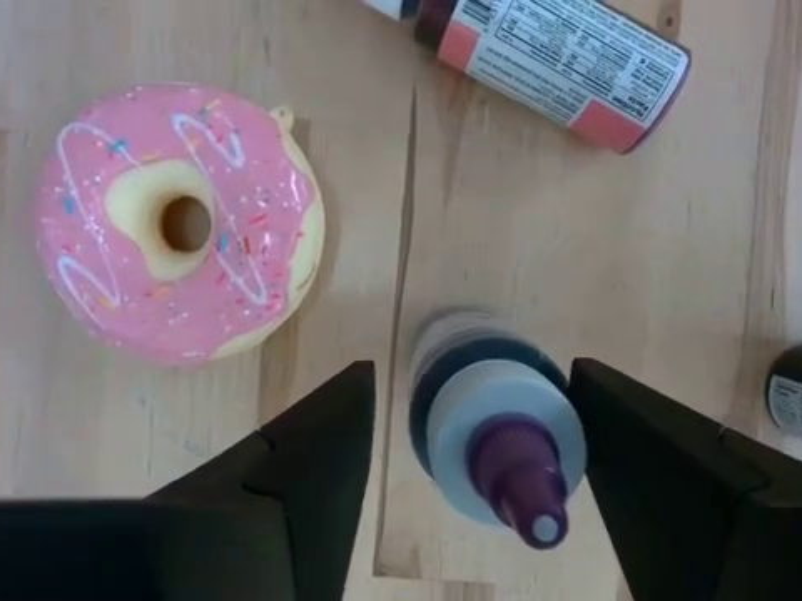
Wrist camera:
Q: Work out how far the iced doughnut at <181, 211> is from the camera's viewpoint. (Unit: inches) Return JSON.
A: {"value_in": 6.8}
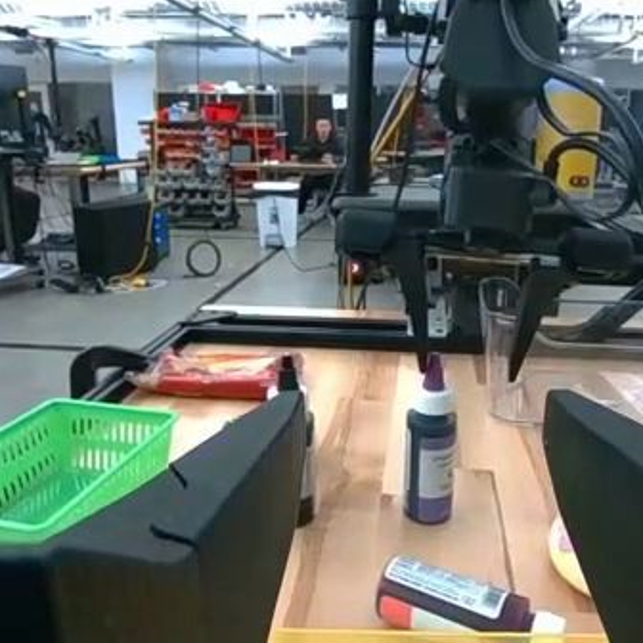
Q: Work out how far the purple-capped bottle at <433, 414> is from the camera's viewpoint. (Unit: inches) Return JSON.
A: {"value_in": 16.2}
